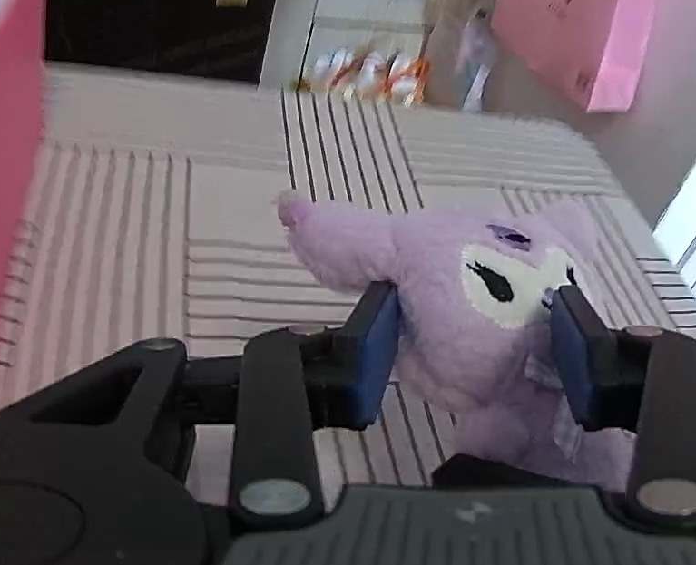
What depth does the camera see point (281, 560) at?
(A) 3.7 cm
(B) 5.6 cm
B
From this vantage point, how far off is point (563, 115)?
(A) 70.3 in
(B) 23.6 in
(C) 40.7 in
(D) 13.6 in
C
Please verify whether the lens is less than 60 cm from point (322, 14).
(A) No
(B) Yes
A
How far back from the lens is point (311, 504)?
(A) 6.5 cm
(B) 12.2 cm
A
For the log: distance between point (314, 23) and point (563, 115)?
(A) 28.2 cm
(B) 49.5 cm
B
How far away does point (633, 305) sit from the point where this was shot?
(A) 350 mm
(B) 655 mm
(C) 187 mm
A
